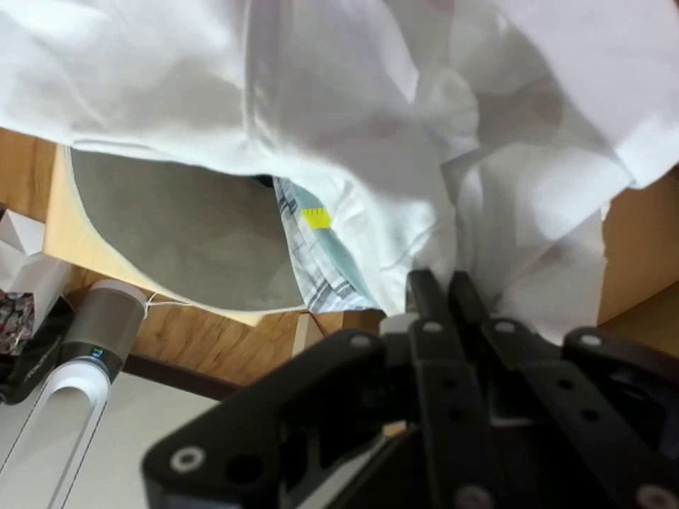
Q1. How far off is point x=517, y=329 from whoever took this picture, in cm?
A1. 12.6 centimeters, roughly.

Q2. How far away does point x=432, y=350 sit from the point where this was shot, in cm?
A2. Close to 11.6 centimeters.

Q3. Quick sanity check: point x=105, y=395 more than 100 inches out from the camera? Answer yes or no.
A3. no

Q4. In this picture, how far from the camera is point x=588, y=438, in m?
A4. About 0.082 meters from the camera.

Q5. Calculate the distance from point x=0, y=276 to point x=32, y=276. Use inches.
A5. It comes to 3.7 inches.

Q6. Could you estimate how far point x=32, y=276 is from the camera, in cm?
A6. It's about 181.0 centimeters away.

